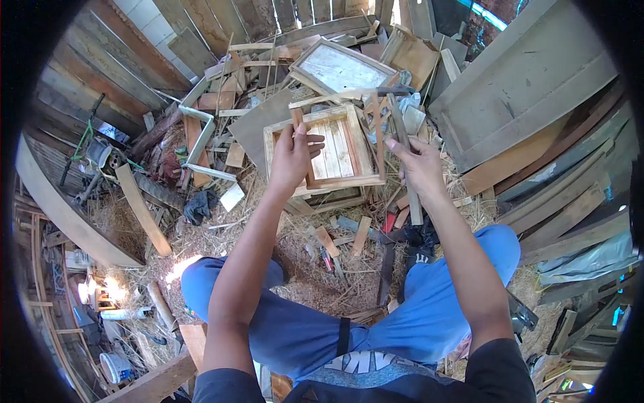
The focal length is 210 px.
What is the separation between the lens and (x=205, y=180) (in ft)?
2.919

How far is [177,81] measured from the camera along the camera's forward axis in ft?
2.860

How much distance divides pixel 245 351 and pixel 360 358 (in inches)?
7.45

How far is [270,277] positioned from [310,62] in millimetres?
823

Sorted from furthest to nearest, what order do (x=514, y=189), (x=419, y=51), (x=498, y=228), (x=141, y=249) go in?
(x=141, y=249) > (x=419, y=51) > (x=514, y=189) > (x=498, y=228)

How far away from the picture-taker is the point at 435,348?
0.330 meters

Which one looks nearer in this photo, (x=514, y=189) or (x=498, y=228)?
(x=498, y=228)

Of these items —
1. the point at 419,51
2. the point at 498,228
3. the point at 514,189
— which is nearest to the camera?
the point at 498,228

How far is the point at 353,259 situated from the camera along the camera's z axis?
29.35 inches

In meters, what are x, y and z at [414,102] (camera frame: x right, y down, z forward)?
(0.365, -0.451, 0.752)

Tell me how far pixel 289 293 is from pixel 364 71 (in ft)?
2.933

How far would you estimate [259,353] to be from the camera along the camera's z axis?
1.162ft

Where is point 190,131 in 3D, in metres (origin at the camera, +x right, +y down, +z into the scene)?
(-0.761, -0.412, 0.884)

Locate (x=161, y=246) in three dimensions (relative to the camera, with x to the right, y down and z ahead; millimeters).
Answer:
(-925, 215, 846)

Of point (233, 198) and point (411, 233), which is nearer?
point (411, 233)

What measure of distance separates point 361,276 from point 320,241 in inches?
8.05

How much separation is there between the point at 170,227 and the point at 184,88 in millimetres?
907

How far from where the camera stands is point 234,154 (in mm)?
884

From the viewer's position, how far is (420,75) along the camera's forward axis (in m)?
0.763

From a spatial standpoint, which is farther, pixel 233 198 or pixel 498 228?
pixel 233 198

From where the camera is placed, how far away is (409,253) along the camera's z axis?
0.722 m

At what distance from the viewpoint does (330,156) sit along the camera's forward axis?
0.589 metres

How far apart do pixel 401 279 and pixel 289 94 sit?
82.0cm
